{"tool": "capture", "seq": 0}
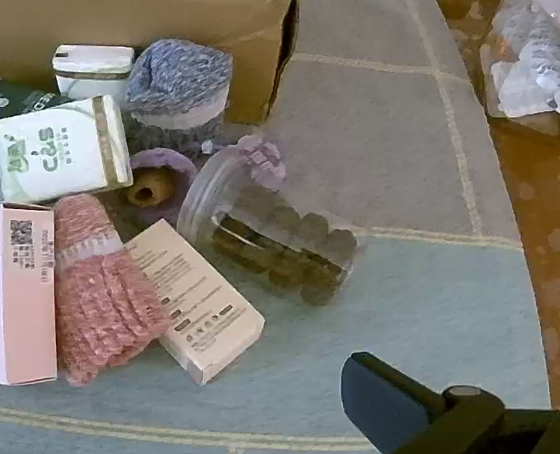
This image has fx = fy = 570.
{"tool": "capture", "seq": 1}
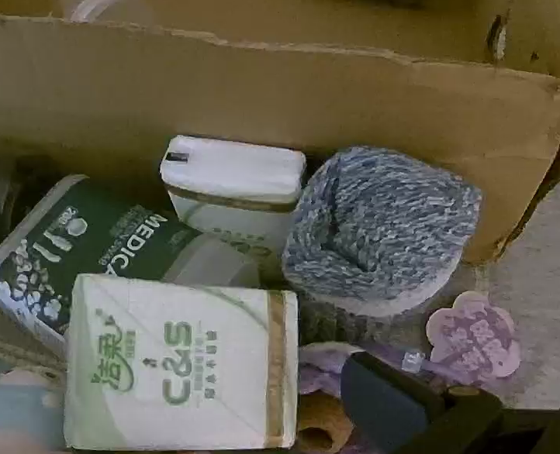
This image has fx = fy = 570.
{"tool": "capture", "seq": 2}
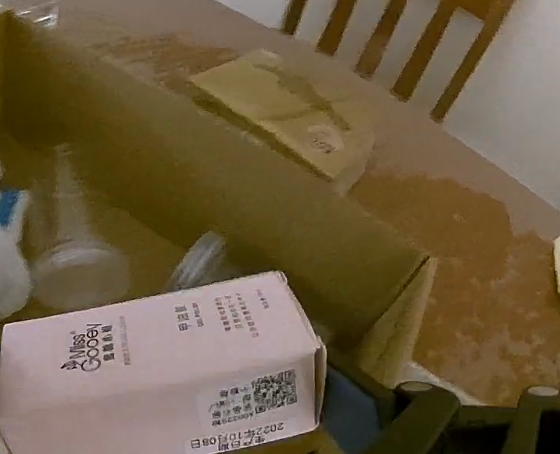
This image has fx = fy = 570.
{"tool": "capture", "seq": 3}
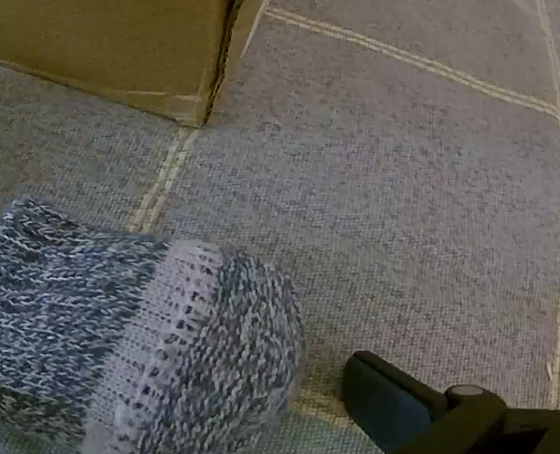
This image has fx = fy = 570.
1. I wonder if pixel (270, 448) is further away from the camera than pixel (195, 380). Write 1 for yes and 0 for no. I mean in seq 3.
1
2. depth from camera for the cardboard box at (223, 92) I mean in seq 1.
0.17 m
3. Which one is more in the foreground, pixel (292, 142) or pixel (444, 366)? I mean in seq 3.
pixel (444, 366)
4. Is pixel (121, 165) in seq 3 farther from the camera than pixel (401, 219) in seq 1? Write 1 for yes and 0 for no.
1
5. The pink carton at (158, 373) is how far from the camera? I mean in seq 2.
0.12 m
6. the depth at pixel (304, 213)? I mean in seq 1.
0.17 m
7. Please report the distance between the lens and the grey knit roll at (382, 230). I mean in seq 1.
0.15 m
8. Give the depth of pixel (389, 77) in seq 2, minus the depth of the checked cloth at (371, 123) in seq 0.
0.67 m
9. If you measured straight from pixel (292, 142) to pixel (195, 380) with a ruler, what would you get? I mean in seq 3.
0.11 m
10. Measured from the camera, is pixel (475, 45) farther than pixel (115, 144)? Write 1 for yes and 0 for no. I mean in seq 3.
1
